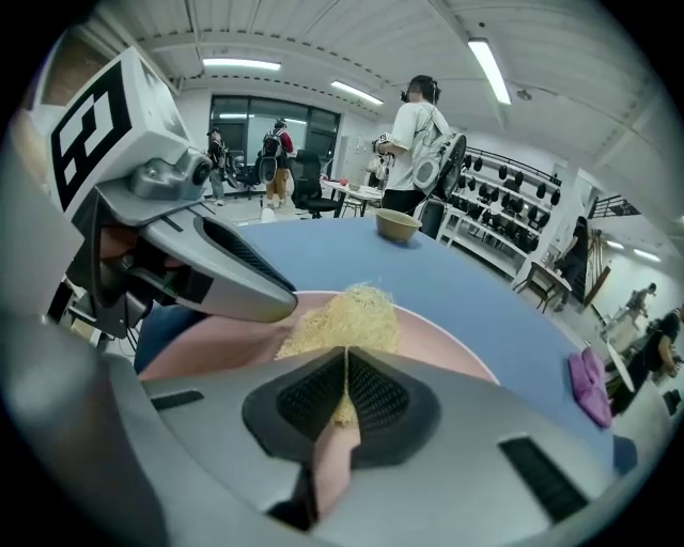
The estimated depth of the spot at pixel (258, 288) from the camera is 9 cm.
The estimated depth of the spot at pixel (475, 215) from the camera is 244 cm.
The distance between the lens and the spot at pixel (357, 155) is 391 cm.
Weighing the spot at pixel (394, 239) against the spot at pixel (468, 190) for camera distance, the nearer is the spot at pixel (394, 239).
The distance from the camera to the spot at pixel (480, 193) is 222 cm.
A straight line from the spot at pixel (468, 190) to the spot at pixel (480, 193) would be 23 cm long.
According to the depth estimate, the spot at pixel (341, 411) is 10 cm from the camera.
